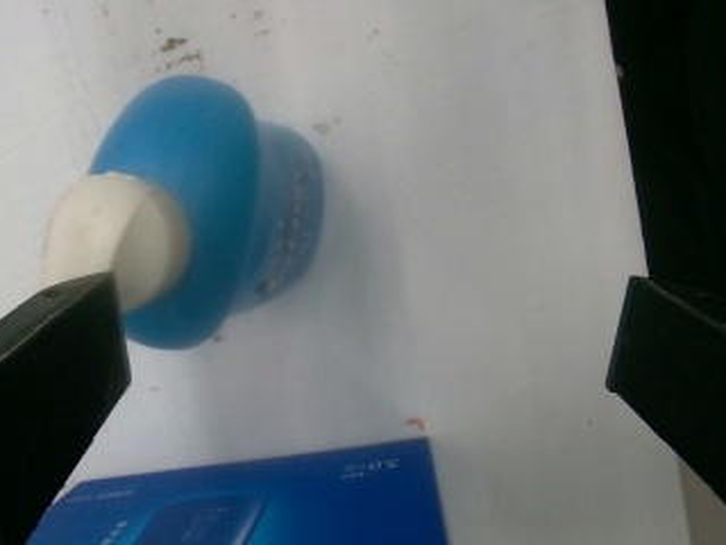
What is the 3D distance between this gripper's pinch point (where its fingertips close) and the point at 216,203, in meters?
0.050

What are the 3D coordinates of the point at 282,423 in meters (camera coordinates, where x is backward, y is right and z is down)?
(-0.313, -0.052, 0.097)

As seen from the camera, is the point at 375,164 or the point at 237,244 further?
the point at 375,164

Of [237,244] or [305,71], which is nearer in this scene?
[237,244]

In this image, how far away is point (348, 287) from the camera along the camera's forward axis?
30.0 cm

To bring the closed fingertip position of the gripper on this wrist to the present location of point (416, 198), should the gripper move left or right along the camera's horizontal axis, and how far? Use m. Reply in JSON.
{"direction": "right", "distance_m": 0.031}

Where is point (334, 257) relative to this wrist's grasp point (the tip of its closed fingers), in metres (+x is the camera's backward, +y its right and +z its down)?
(-0.184, -0.017, -0.016)

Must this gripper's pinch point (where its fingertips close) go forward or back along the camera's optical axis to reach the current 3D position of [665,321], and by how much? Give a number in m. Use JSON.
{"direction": "back", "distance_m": 0.030}

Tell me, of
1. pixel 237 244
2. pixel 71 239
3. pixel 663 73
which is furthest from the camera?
pixel 663 73

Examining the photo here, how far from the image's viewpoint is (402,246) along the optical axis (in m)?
0.296

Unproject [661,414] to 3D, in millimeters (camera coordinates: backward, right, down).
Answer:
(-86, 49, 24)

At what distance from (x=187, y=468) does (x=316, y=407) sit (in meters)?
0.100

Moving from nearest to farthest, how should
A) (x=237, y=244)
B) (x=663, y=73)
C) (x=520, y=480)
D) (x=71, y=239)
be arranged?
(x=71, y=239) < (x=237, y=244) < (x=663, y=73) < (x=520, y=480)

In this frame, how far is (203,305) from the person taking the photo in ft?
0.441

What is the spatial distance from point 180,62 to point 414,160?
0.152 m

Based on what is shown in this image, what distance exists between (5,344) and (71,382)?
0.013 metres

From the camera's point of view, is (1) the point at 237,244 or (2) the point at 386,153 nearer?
(1) the point at 237,244

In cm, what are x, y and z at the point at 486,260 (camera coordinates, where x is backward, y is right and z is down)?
(-29.5, 7.1, -0.7)

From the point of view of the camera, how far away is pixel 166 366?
1.025 feet

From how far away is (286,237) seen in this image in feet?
0.692

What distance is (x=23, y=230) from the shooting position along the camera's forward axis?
1.002ft

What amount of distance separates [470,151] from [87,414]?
0.253 metres

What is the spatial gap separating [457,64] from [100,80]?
214 mm

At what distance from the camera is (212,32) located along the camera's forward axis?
28.3cm

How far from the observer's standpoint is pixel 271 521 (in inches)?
9.62

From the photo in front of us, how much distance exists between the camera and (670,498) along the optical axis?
0.307 m

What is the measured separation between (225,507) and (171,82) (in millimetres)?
222
